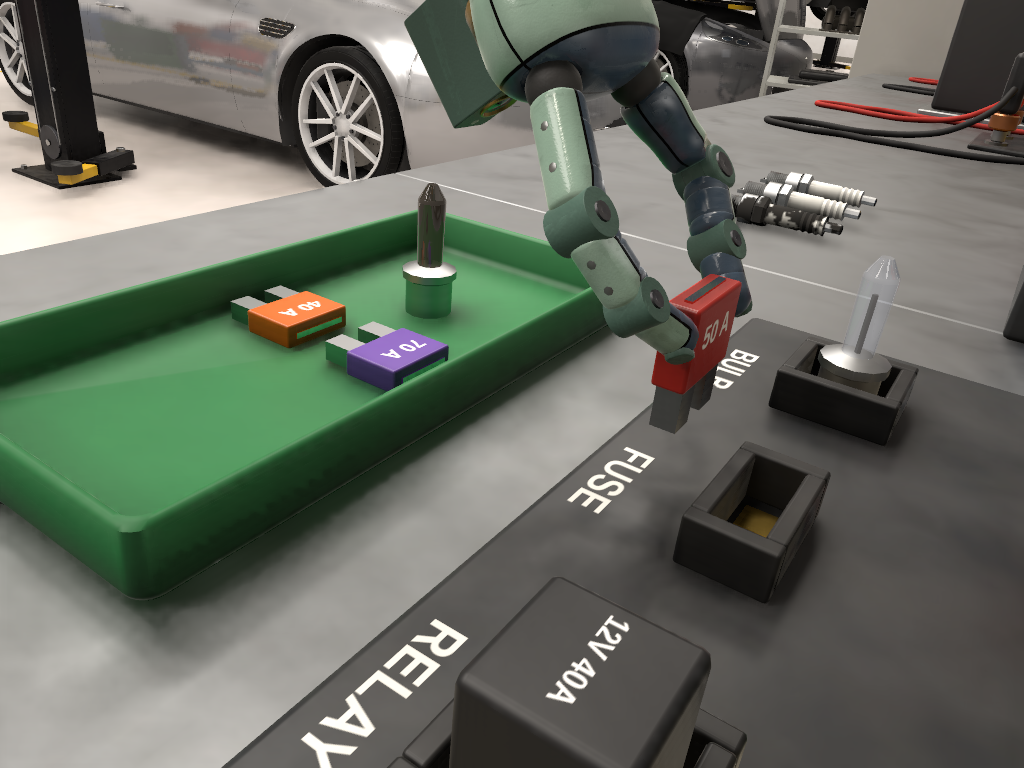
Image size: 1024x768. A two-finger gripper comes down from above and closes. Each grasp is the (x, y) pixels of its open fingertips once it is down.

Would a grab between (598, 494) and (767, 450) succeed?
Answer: No

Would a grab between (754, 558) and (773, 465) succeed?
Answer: No

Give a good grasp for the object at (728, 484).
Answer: [[666, 490], [847, 569]]

